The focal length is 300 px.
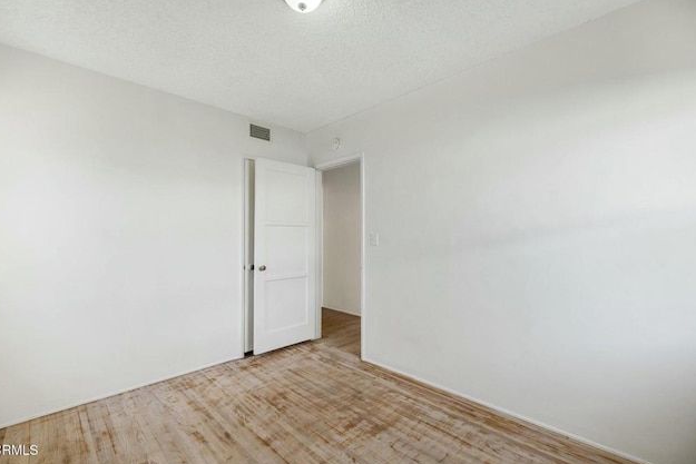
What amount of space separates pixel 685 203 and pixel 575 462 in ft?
5.07

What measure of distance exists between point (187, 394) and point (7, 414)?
3.55 ft

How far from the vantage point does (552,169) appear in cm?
197

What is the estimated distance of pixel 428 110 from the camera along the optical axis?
2.63 m

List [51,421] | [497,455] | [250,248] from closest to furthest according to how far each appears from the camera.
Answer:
1. [497,455]
2. [51,421]
3. [250,248]

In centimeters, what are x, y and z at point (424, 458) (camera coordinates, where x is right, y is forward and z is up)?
(45, 171, -132)

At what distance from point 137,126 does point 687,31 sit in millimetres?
3744

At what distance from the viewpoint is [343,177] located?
5222mm

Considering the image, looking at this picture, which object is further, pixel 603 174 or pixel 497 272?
pixel 497 272

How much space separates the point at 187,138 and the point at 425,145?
7.32ft

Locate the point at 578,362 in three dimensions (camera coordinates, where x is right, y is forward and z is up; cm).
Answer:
(145, 186, -82)

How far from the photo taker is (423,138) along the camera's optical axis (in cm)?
265

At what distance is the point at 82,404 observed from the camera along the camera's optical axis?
88.4 inches

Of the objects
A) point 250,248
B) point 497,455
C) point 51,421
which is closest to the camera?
point 497,455

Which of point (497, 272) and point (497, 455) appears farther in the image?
point (497, 272)

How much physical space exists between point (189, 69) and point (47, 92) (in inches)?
39.8

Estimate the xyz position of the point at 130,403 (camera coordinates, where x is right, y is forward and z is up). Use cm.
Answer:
(-168, 227, -133)

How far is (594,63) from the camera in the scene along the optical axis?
184 cm

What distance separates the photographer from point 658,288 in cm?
163

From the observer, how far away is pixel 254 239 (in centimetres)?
314

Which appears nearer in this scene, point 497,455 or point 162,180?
point 497,455

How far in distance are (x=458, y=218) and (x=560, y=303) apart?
893 millimetres

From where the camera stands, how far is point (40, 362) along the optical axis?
2.10 metres
